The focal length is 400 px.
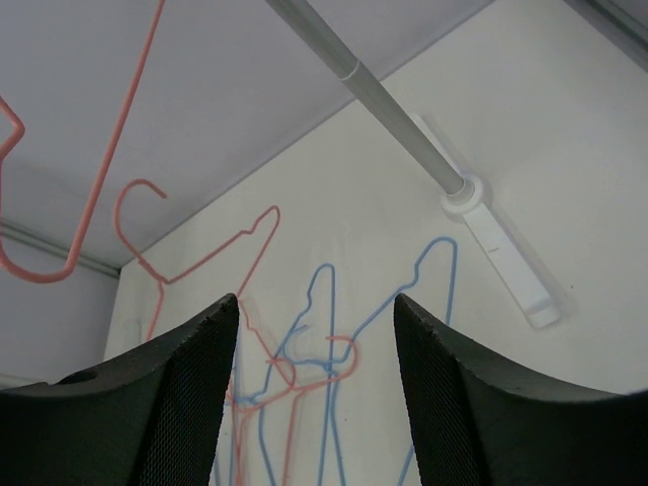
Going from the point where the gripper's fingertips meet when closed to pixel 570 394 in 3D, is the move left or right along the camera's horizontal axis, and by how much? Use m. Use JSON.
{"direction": "right", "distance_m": 0.042}

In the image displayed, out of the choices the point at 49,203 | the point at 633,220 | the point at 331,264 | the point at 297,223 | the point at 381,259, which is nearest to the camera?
the point at 633,220

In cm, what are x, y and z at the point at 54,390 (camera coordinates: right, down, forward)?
(-4.4, 2.3, 6.3)

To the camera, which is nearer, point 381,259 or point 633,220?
point 633,220

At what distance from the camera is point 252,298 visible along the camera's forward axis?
0.687m

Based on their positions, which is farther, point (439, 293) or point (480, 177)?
point (480, 177)

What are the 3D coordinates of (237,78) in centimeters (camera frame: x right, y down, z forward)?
(-15.9, -30.8, 72.5)

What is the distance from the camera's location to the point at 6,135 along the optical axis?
0.756 metres

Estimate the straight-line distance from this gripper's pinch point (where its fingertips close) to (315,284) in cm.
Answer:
46.5

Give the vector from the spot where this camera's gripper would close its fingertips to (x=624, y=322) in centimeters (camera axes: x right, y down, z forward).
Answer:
(27.7, 4.9, 20.8)

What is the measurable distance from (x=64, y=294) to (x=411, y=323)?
1100 mm

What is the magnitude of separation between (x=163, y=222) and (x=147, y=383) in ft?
3.289

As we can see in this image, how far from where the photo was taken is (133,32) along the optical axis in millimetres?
641

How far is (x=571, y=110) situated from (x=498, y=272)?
0.226m

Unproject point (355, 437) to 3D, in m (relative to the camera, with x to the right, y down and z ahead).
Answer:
(0.038, 0.226, 0.465)

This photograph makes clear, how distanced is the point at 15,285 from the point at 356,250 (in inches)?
32.47

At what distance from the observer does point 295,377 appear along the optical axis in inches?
21.99

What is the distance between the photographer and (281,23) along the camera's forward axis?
0.661m

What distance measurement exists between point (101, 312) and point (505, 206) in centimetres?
100.9

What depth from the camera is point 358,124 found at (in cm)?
71.9

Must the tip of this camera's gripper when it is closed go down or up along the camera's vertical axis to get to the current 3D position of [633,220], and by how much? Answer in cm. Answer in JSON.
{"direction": "up", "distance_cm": 4.6}

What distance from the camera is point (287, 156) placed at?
81.6 centimetres

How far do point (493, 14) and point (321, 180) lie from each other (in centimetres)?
38.5

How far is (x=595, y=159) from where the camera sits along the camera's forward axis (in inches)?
17.07

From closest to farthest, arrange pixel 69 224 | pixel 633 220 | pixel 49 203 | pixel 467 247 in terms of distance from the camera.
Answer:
pixel 633 220 < pixel 467 247 < pixel 49 203 < pixel 69 224

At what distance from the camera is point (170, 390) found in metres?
0.080

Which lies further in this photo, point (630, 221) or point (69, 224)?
point (69, 224)
